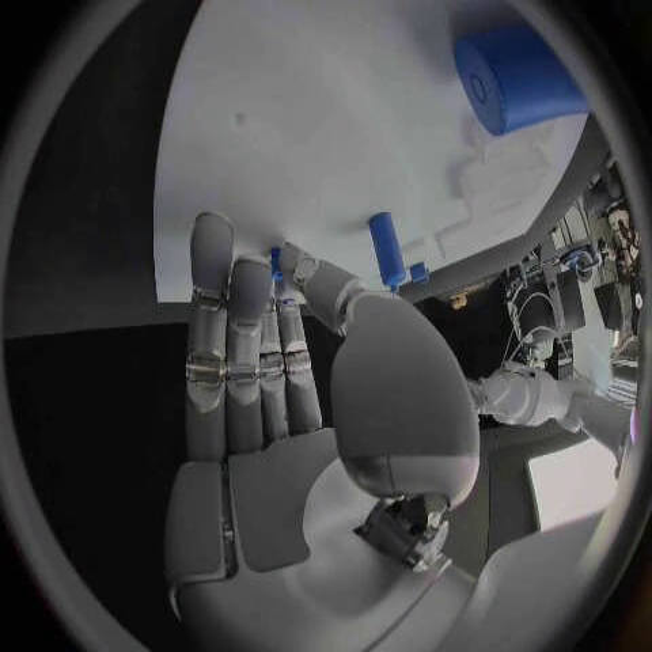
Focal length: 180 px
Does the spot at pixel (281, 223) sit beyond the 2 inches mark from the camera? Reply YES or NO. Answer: YES
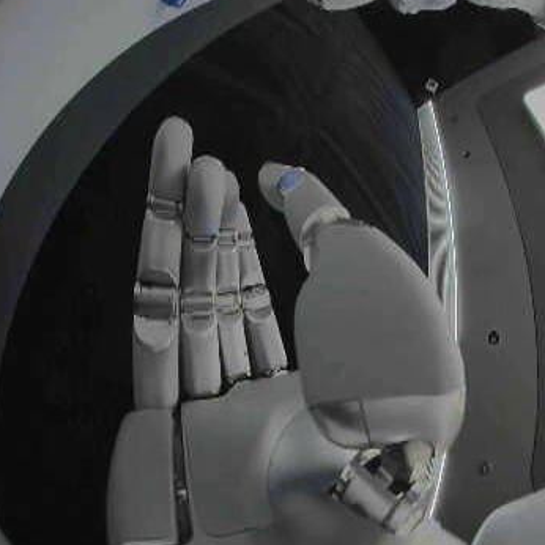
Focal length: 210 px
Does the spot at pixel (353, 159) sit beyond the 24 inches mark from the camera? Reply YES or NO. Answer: YES
